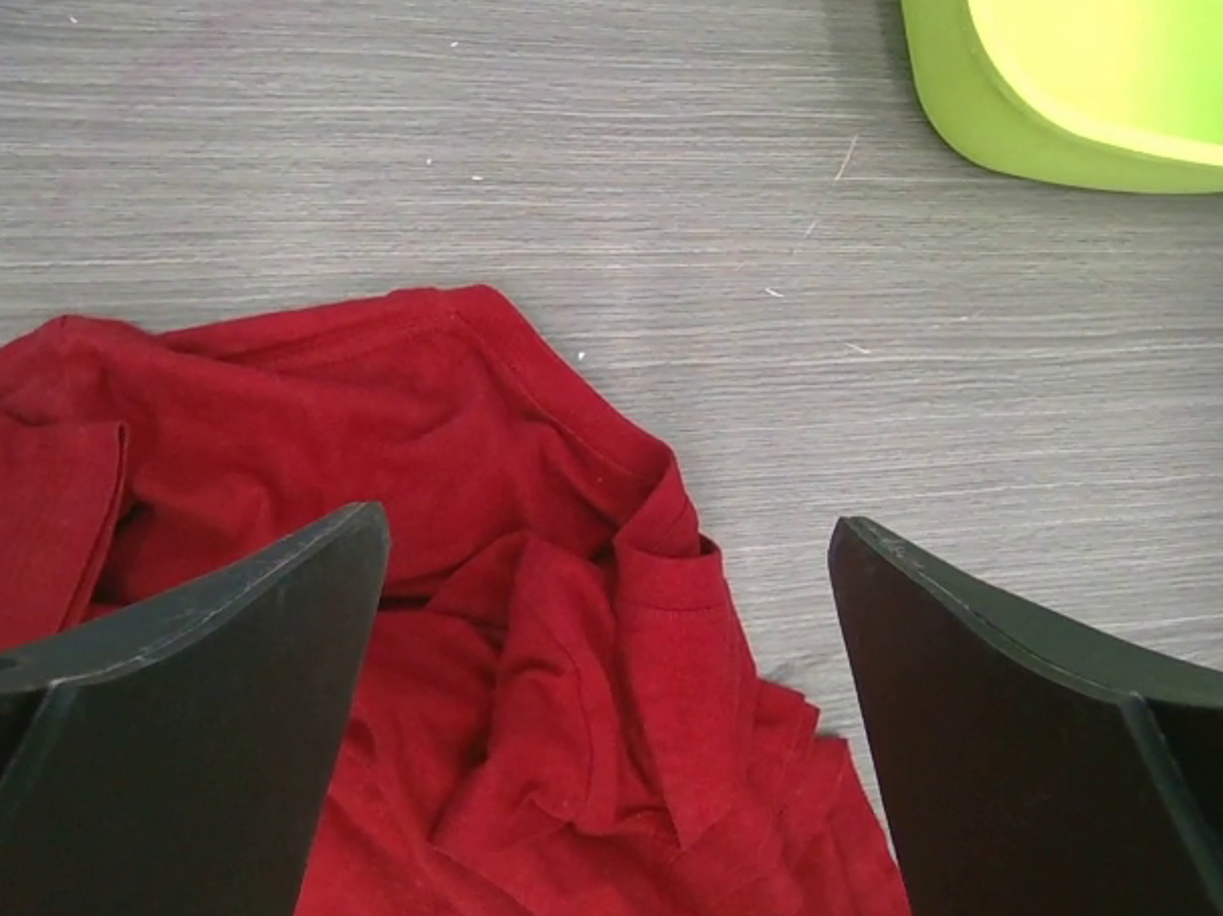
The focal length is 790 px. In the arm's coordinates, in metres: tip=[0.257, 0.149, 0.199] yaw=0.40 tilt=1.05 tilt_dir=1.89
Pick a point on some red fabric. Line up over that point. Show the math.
Red fabric: at (568, 753)
Spot straight below the gripper: (553, 554)
Gap right in the picture ≈ 0.006 m
Gap up in the picture ≈ -0.068 m
Picture right, in the arm's axes = (cos(yaw), sin(yaw)) = (cos(0.40), sin(0.40)) = (0.921, 0.389)
Picture up, in the arm's axes = (-sin(yaw), cos(yaw)) = (-0.389, 0.921)
Move = gap right × picture right + gap up × picture up = 0.006 × (0.921, 0.389) + (-0.068) × (-0.389, 0.921) = (0.032, -0.060) m
Target = tip + move = (0.257, 0.149) + (0.032, -0.060) = (0.289, 0.089) m
Distance to move = √(0.032² + (-0.060)²) = 0.068 m
Lined up already (within 0.02 m)? 0.068 ≥ 0.02, so no
